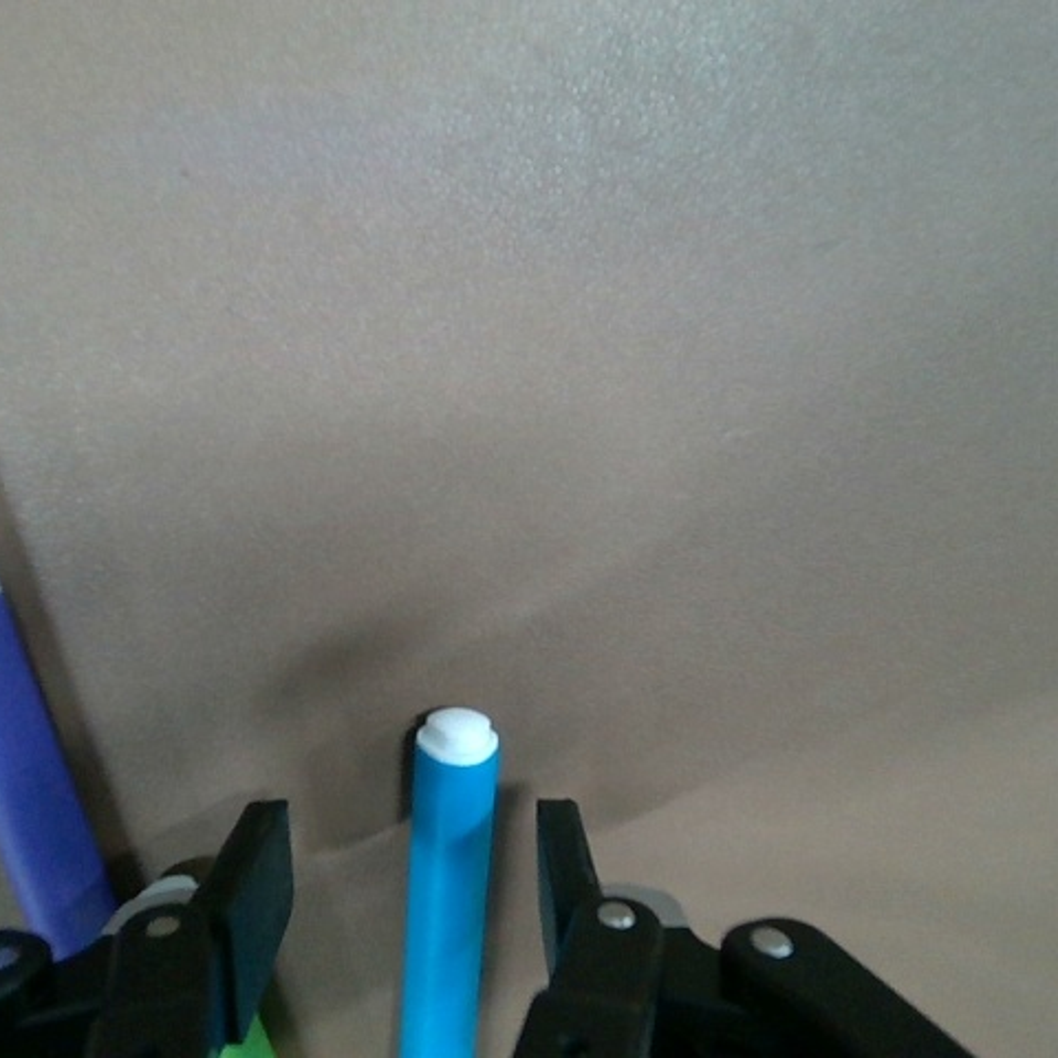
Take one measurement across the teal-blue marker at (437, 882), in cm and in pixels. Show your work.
True size: about 1.6 cm
Edge pixels: (408, 880), (489, 886)
Size in pixels = sqrt((489 - 408)^2 + (886 - 880)^2) = 81 px
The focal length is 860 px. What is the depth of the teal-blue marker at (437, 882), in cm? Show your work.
Distance from the camera = focal length * true size / size in pixels = 860 * 1.6 / 81 = 17.0 cm
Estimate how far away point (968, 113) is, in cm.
14.8
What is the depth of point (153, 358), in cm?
14.6
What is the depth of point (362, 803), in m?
0.168
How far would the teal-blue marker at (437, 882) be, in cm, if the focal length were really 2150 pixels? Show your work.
Distance from the camera = focal length * true size / size in pixels = 2150 * 1.6 / 81 = 42.5 cm
